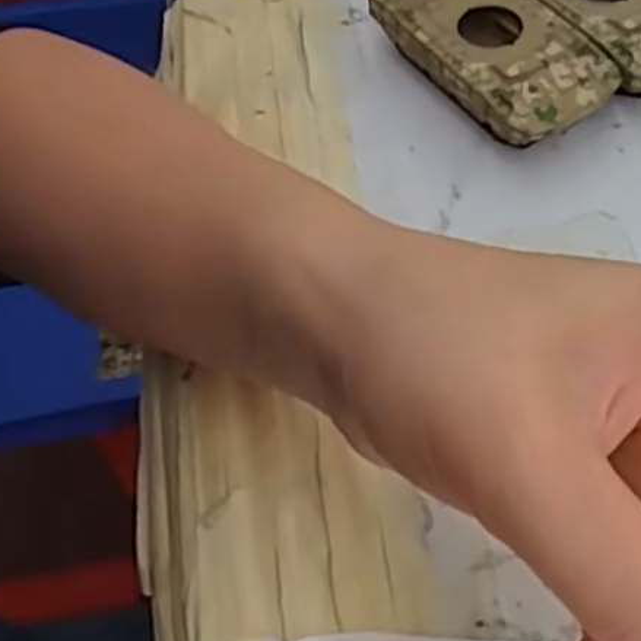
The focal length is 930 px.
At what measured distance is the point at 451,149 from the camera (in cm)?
33.4

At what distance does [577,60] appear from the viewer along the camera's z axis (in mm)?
321

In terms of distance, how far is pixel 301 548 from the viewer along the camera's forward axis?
0.854 feet

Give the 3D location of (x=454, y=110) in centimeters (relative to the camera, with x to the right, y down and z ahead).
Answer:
(5.1, -8.0, 34.3)

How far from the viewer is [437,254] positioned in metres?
0.191

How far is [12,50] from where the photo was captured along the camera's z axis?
32.3 cm

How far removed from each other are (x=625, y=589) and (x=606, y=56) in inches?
9.08

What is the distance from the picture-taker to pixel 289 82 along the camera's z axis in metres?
0.362

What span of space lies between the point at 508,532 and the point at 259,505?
11.8 cm

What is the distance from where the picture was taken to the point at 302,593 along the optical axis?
255 mm

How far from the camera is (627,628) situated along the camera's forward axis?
14.6 cm

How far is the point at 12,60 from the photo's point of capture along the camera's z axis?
323 mm

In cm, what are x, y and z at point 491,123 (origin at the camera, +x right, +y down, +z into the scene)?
(6.1, -7.0, 32.1)

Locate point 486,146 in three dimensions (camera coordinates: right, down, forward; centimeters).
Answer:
(6.1, -6.4, 33.2)

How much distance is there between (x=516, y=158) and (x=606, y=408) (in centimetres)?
18.2

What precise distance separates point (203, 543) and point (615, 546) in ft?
0.463
